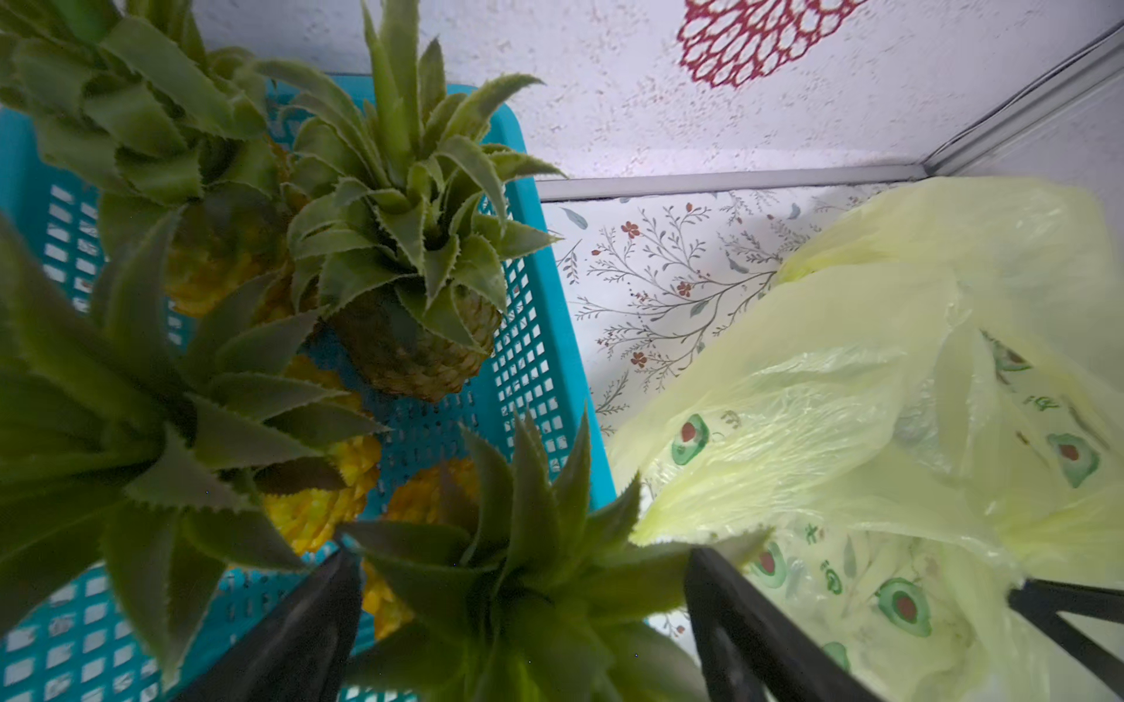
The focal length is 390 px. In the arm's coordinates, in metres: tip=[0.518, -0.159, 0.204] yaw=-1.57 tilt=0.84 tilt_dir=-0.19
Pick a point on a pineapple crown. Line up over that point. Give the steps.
Pineapple crown: pixel (150, 442)
Where the gripper would land: (477, 524)
Gap right in the picture ≈ -0.102 m
Gap up in the picture ≈ 0.029 m
Picture right, in the arm's axes = (cos(yaw), sin(yaw)) = (cos(-1.57), sin(-1.57)) = (0.001, -1.000)
Picture up, in the arm's axes = (-sin(yaw), cos(yaw)) = (1.000, 0.001)
Move = gap right · picture right + gap up · picture up = -0.102 · (0.001, -1.000) + 0.029 · (1.000, 0.001) = (0.029, 0.102) m
Target = tip + move = (0.518, -0.159) + (0.029, 0.102) = (0.547, -0.057) m
Distance to move = √(0.029² + 0.102²) = 0.106 m
Lined up before the move (within 0.02 m)? 0.106 ≥ 0.02, so no
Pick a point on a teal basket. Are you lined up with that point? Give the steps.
Teal basket: pixel (72, 654)
Where the gripper would land: (477, 524)
Gap right in the picture ≈ -0.176 m
Gap up in the picture ≈ -0.045 m
Picture right, in the arm's axes = (cos(yaw), sin(yaw)) = (cos(-1.57), sin(-1.57)) = (0.001, -1.000)
Picture up, in the arm's axes = (-sin(yaw), cos(yaw)) = (1.000, 0.001)
Move = gap right · picture right + gap up · picture up = -0.176 · (0.001, -1.000) + (-0.045) · (1.000, 0.001) = (-0.045, 0.176) m
Target = tip + move = (0.518, -0.159) + (-0.045, 0.176) = (0.473, 0.017) m
Distance to move = √((-0.045)² + 0.176²) = 0.182 m
Lined up (within 0.02 m)? 0.182 ≥ 0.02, so no
